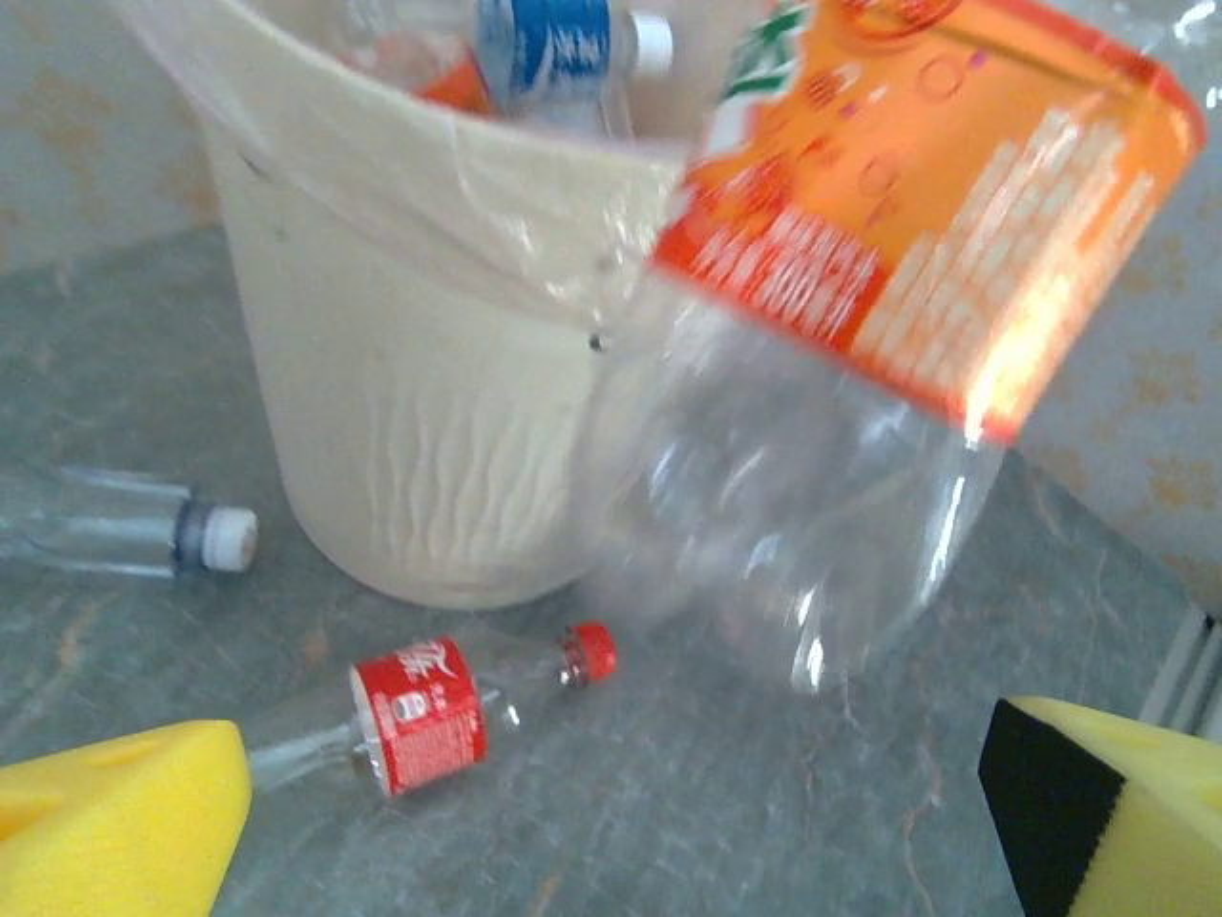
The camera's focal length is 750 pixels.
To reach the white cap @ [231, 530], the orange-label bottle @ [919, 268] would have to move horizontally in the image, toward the left.
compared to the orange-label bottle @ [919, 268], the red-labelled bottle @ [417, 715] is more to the left in this shot.
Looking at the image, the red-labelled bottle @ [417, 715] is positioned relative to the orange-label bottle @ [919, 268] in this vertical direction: down.
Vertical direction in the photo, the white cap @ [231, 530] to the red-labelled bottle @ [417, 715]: down.
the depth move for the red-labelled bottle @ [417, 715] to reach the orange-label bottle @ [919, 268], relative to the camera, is closer
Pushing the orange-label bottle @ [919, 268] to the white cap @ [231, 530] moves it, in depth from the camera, farther
